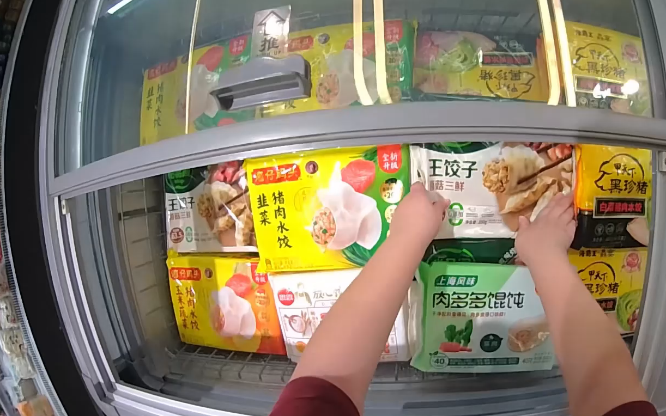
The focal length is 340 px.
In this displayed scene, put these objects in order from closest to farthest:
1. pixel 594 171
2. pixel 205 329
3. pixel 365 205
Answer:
pixel 594 171
pixel 365 205
pixel 205 329

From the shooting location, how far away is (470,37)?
549 mm

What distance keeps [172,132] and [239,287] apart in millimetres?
327

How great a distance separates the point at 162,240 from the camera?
2.385 feet

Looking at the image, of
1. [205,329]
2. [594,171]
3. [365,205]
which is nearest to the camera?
[594,171]

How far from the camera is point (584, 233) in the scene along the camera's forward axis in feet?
1.26

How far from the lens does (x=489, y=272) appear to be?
1.435 ft

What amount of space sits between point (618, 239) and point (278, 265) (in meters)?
0.56

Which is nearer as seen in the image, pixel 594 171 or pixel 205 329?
pixel 594 171

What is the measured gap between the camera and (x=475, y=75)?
56.5 centimetres

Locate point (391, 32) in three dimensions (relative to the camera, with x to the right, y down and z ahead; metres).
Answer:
(0.087, -0.311, 0.530)

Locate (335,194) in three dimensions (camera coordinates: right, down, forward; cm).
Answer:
(0.3, -2.2, 53.3)

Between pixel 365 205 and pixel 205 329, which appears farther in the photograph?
pixel 205 329

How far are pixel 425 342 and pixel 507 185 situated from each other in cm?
27.0

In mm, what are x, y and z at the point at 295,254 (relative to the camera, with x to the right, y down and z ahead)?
(-64, 77, 565)

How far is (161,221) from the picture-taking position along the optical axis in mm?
718

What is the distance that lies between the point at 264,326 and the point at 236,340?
84mm

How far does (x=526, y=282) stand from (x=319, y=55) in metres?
0.51

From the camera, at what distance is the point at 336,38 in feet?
1.82

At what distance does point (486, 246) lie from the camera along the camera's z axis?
0.49 metres

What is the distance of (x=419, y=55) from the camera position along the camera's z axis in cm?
57.7

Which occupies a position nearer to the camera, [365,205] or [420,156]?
[420,156]

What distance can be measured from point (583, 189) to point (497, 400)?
0.38m
